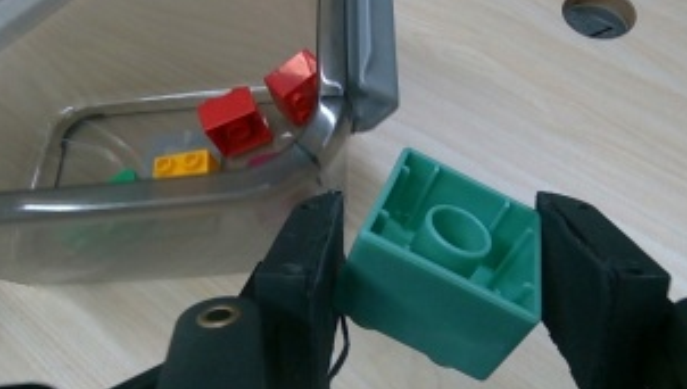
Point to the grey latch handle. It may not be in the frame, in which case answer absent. column 369, row 28
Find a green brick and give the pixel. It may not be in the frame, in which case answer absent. column 444, row 271
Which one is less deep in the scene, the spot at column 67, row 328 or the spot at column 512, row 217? The spot at column 512, row 217 is closer.
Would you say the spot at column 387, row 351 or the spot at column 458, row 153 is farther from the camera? The spot at column 458, row 153, by depth.
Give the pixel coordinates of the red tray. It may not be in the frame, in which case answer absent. absent
